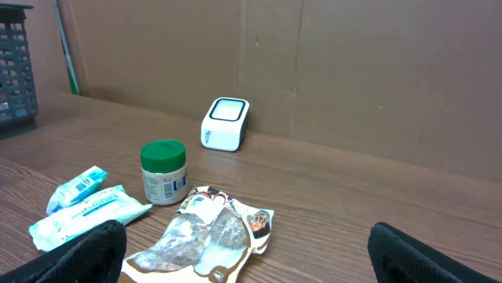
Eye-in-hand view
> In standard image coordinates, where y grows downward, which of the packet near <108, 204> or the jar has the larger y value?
the packet
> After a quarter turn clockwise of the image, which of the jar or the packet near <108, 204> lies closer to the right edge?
the jar
